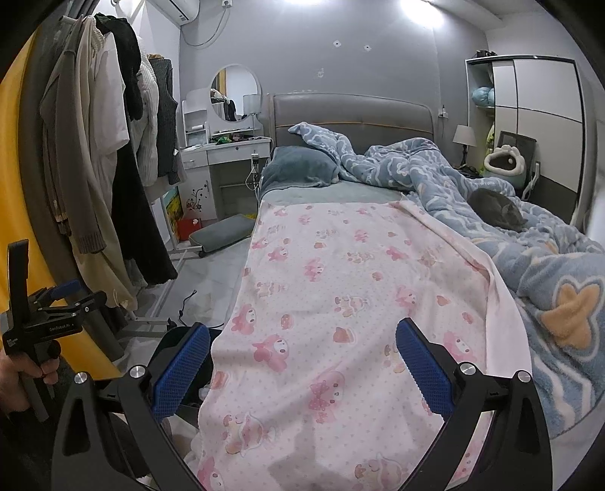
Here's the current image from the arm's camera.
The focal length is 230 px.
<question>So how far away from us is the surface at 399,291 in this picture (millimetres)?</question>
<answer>That's 383 millimetres.</answer>
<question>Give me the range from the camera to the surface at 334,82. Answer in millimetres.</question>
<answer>Depth: 1594 millimetres.</answer>
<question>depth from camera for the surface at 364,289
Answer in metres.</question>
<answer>Somewhere near 0.398 metres.</answer>
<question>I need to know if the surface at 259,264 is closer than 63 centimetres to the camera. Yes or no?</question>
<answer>Yes.</answer>
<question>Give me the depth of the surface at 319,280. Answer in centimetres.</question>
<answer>The depth is 43.3 centimetres.</answer>
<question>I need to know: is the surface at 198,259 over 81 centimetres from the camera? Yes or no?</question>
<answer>Yes.</answer>
